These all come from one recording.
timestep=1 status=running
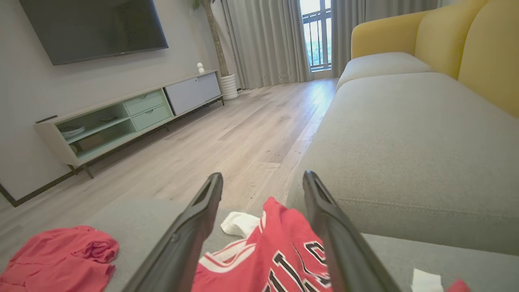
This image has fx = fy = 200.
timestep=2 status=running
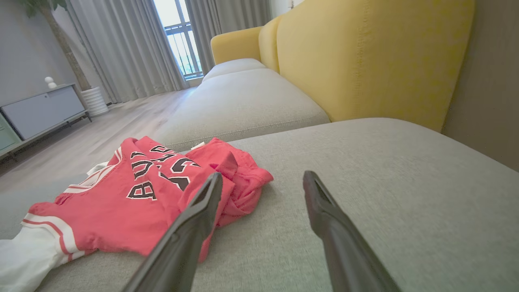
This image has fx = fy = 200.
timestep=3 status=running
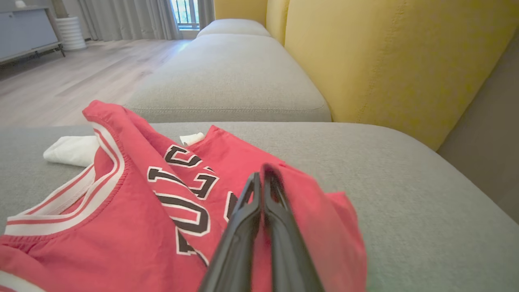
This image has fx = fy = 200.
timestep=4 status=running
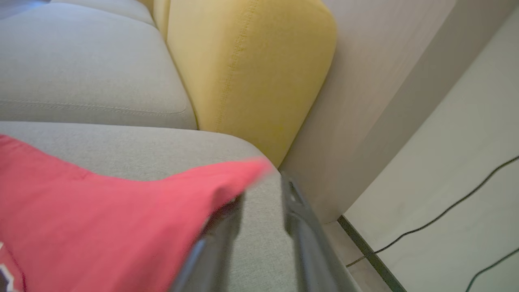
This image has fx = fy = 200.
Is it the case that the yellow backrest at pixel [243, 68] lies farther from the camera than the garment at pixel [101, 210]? yes
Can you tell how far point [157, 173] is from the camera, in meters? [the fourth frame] 0.27
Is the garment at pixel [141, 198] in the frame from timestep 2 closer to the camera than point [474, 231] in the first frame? yes
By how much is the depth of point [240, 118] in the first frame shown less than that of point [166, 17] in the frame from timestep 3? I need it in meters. 0.62
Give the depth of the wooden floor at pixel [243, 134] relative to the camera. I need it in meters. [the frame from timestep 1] 1.75
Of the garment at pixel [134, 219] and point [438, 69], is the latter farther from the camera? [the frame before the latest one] yes
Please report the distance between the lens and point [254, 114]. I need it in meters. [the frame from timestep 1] 2.21
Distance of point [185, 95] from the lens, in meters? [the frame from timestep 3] 0.50
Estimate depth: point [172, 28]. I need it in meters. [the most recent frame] 1.00
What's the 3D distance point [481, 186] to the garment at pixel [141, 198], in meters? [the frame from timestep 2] 0.41
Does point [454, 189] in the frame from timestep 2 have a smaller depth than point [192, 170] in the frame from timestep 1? yes
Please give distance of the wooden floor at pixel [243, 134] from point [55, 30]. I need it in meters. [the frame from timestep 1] 1.69
